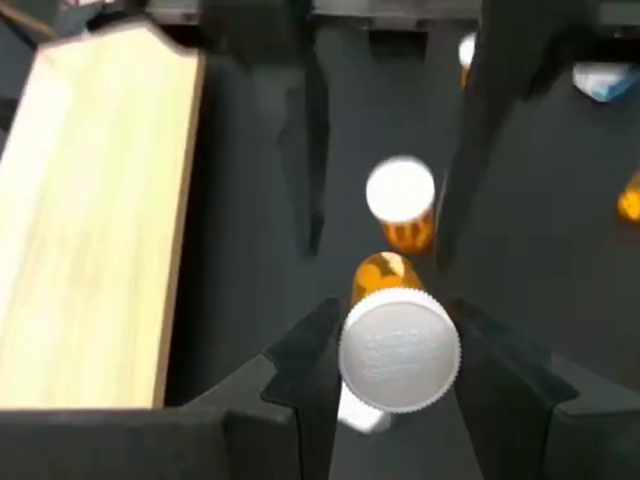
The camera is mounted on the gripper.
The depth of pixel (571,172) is 31 cm.
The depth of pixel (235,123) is 43 cm.
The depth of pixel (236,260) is 37 cm.
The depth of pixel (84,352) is 32 cm.
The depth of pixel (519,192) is 32 cm.
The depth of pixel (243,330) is 34 cm.
